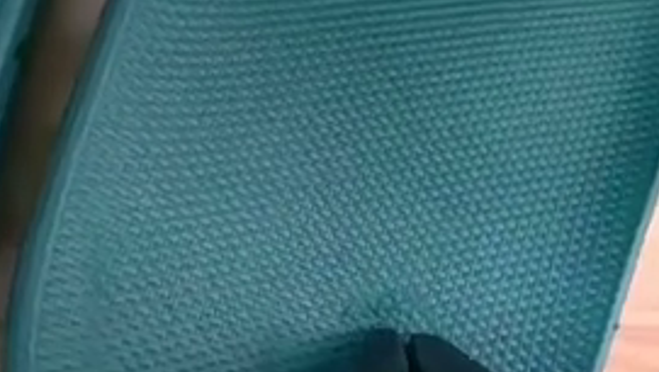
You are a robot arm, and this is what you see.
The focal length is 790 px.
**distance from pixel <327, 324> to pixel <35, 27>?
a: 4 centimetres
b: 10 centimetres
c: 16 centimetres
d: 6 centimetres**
d: 6 centimetres

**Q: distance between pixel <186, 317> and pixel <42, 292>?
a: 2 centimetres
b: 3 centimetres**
a: 2 centimetres

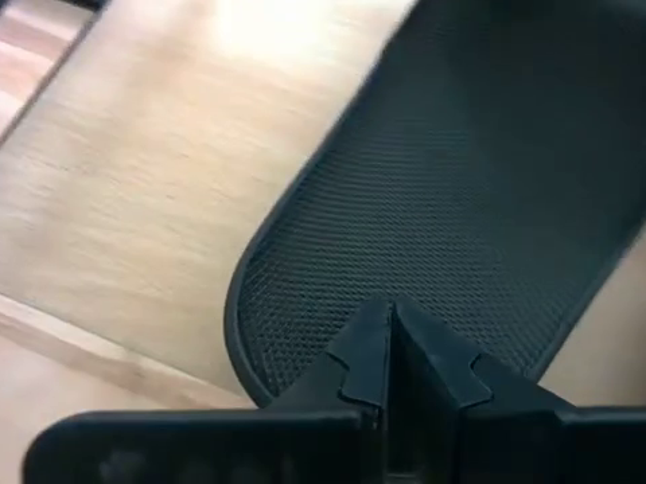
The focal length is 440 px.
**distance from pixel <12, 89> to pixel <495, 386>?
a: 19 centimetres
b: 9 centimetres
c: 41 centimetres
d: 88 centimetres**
c: 41 centimetres

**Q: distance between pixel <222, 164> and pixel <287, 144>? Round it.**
2 centimetres

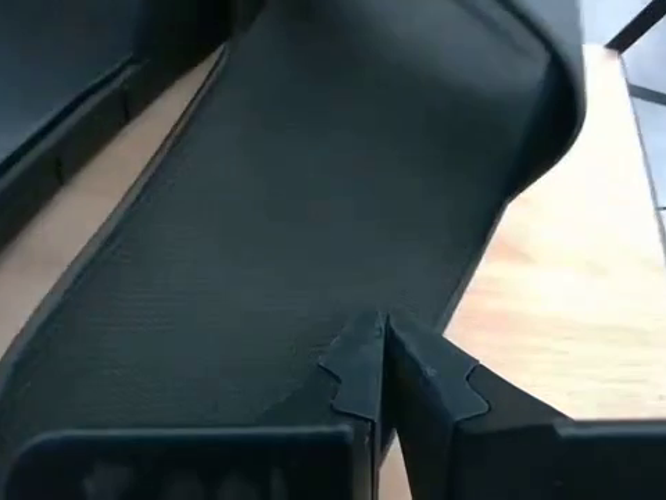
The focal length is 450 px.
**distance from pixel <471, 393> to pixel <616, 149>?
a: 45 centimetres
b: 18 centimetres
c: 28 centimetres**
b: 18 centimetres

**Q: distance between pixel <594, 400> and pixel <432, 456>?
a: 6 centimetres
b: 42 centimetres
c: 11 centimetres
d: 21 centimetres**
c: 11 centimetres

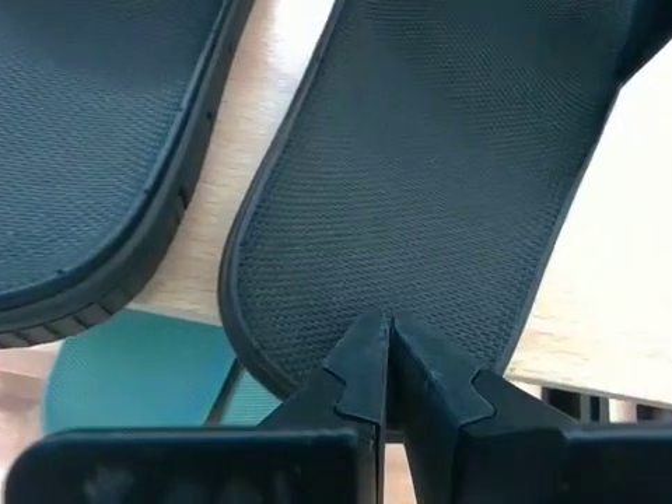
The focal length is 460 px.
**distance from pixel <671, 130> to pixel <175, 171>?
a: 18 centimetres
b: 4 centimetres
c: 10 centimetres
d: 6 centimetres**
a: 18 centimetres

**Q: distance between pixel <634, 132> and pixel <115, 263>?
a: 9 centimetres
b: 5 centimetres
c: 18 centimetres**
c: 18 centimetres

